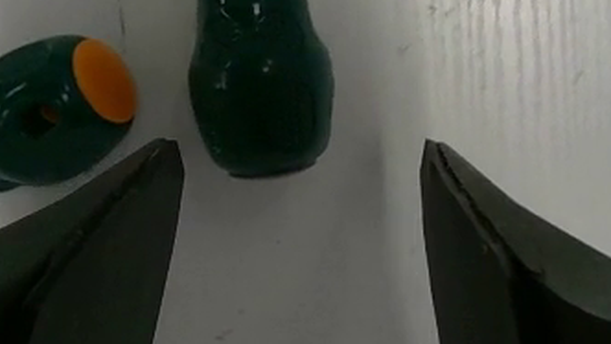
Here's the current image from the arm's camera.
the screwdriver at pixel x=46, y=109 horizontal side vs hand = Left.
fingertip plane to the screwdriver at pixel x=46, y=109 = 1.5 cm.
